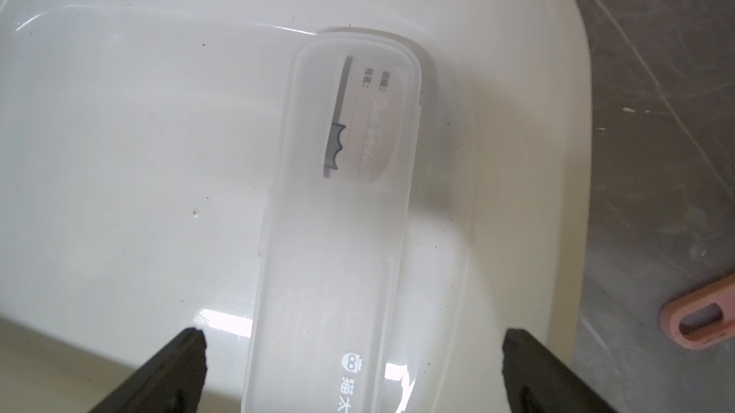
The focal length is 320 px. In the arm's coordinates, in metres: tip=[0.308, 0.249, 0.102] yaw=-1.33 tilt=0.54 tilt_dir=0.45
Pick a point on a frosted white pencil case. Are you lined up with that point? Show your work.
Frosted white pencil case: at (338, 222)
Going straight down, the gripper lands at: (361, 275)
Gap right in the image: about -0.013 m
Gap up in the image: about 0.027 m
Image right, in the arm's axes = (cos(yaw), sin(yaw)) = (cos(-1.33), sin(-1.33)) = (0.238, -0.971)
Image up, in the arm's axes = (-sin(yaw), cos(yaw)) = (0.971, 0.238)
Move = gap right * image right + gap up * image up = -0.013 * (0.238, -0.971) + 0.027 * (0.971, 0.238) = (0.023, 0.019) m
Target = tip + move = (0.308, 0.249) + (0.023, 0.019) = (0.331, 0.268) m
Length of the move = sqrt(0.023^2 + 0.019^2) = 0.030 m
Lined up (within 0.02 m)? 0.030 >= 0.02, so no
